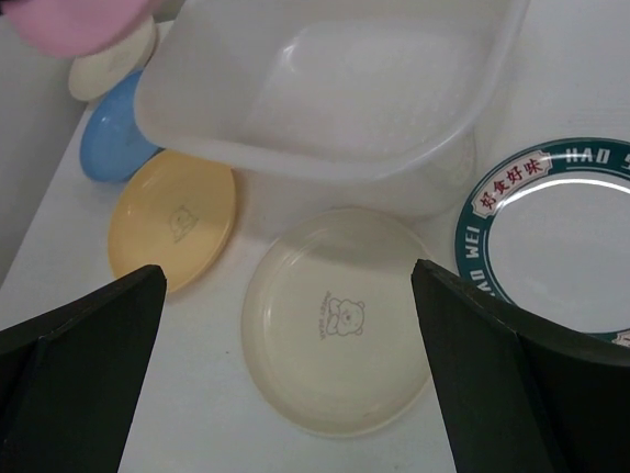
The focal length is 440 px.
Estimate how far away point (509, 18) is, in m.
0.281
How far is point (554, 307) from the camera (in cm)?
32.4
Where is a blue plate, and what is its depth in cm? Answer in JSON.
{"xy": [114, 142], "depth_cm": 66.7}
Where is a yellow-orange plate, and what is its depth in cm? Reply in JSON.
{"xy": [176, 218], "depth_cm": 54.3}
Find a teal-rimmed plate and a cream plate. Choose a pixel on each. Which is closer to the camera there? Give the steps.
Teal-rimmed plate: at (564, 240), depth ≈ 33.7 cm
Cream plate: at (334, 317), depth ≈ 40.2 cm
Compare the depths: 33.7 < 40.2
Closer: teal-rimmed plate
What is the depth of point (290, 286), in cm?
43.4
